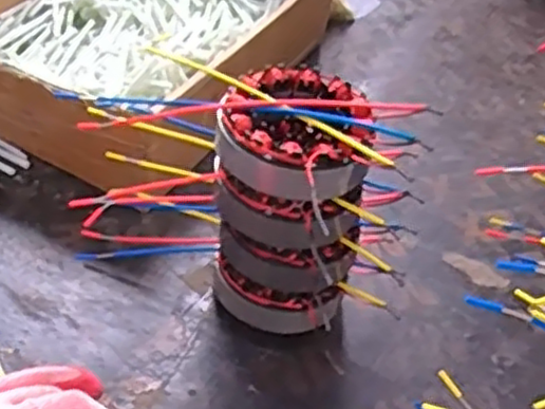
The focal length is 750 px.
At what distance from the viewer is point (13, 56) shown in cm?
60.4

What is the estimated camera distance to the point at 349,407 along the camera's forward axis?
461 mm

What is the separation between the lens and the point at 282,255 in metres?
0.44

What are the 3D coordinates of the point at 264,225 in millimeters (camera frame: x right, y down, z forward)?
(-5, 12, 426)

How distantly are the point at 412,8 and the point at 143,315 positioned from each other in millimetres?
497

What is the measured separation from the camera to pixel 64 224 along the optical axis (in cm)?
53.2

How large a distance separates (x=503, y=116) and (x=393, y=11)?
186 millimetres

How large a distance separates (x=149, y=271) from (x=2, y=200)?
126 millimetres

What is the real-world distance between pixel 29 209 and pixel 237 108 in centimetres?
22.0

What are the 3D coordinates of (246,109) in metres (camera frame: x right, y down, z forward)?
(-0.015, -0.051, 0.401)

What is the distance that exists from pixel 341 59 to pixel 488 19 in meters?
0.20

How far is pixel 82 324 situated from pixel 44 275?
1.97 inches

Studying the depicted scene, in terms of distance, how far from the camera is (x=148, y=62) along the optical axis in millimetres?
561

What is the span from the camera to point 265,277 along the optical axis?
1.496ft

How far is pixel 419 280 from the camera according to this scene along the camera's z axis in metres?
0.54

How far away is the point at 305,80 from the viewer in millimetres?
440

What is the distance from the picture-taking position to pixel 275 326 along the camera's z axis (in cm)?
49.3

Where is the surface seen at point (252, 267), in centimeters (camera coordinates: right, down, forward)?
(-1.3, 3.8, 45.4)
